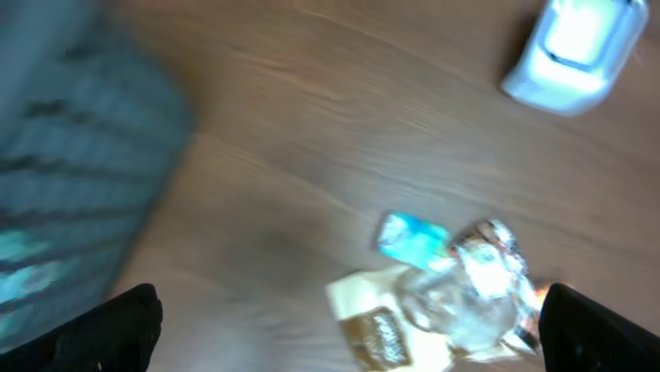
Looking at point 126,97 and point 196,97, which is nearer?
point 126,97

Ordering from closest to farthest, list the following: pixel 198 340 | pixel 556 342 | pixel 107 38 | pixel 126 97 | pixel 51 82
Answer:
pixel 556 342 → pixel 51 82 → pixel 107 38 → pixel 126 97 → pixel 198 340

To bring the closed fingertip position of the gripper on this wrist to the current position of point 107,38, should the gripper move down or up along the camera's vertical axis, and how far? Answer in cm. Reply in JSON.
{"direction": "up", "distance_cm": 12.5}

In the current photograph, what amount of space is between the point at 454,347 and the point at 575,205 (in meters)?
0.239

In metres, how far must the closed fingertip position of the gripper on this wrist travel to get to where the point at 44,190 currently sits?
0.216

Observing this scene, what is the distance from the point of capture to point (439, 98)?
431 millimetres

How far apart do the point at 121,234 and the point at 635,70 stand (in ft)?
2.174

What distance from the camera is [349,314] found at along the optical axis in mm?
403

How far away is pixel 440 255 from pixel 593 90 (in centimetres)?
25.3

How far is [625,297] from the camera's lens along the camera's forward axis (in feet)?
1.359

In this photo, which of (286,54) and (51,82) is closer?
(51,82)

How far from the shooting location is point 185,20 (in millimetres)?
436

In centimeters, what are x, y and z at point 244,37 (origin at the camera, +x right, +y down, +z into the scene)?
(-11.3, -19.5, 43.5)

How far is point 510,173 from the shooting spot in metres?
0.425

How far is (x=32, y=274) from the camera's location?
0.244m

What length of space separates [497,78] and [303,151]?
0.884ft

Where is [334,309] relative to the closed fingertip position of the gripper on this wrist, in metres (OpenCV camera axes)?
(0.004, 0.116, 0.315)

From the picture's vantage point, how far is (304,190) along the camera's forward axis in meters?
0.421

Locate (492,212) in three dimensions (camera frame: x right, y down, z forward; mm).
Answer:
(203, 31, 421)

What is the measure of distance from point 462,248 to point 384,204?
0.105 metres

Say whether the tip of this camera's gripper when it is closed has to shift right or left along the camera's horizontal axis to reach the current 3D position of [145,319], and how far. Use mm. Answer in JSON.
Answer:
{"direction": "left", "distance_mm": 49}

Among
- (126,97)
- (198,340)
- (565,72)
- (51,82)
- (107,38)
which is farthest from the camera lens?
(198,340)

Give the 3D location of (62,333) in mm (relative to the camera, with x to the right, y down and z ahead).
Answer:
(-54, 29, 66)

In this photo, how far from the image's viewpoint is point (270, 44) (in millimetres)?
434

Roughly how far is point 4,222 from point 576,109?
22.58 inches

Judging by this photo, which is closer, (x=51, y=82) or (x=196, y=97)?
(x=51, y=82)

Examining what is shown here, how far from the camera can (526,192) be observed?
0.423m
